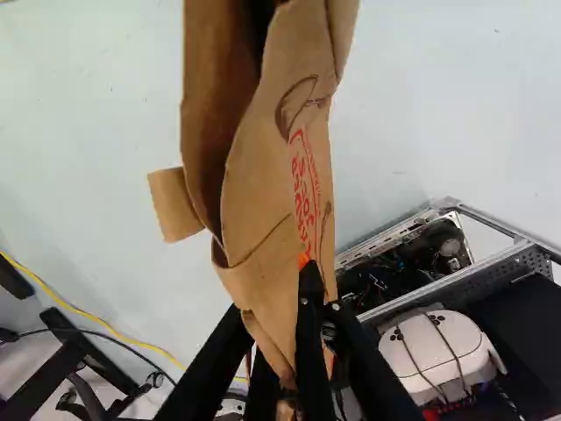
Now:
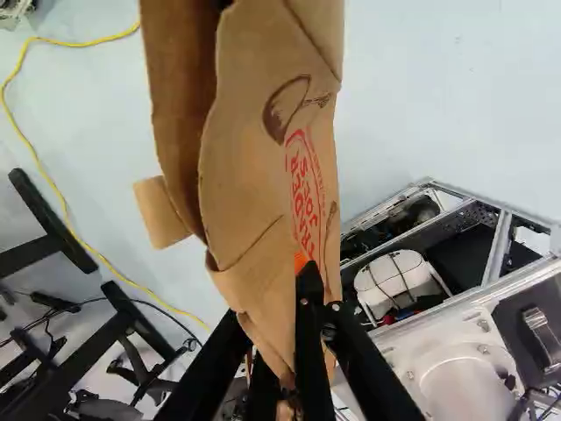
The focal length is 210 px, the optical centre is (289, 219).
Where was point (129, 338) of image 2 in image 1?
[79, 373]
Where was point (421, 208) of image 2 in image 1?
[443, 236]
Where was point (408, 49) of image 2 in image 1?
[440, 38]
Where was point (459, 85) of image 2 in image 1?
[493, 89]
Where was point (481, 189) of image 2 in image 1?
[501, 211]
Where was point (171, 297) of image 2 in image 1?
[130, 328]
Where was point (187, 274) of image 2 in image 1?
[149, 301]
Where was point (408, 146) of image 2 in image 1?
[428, 158]
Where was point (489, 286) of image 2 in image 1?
out of view
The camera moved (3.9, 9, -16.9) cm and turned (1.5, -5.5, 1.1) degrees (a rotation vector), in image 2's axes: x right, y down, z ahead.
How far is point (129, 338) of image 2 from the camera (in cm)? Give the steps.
Match in image 1: (79, 373)
Lens distortion: too large to triangulate
Estimated depth ≈ 121.5 cm
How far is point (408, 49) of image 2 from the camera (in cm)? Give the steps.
Match in image 1: (440, 38)
Lens distortion: too large to triangulate
Estimated depth ≈ 65.1 cm
